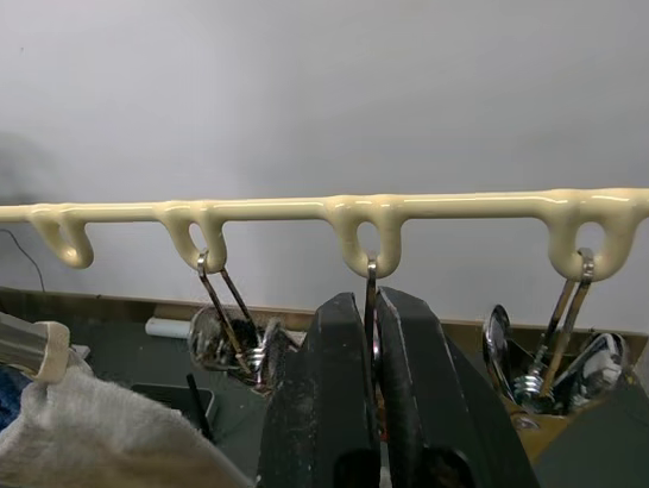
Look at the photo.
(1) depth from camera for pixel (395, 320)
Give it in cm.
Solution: 8.2
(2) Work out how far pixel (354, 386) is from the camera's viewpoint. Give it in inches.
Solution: 2.6
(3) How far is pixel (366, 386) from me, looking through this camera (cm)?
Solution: 6.7
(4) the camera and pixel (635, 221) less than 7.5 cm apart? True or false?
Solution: false
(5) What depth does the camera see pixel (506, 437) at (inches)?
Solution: 2.5
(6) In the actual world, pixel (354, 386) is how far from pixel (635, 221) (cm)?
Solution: 8.5
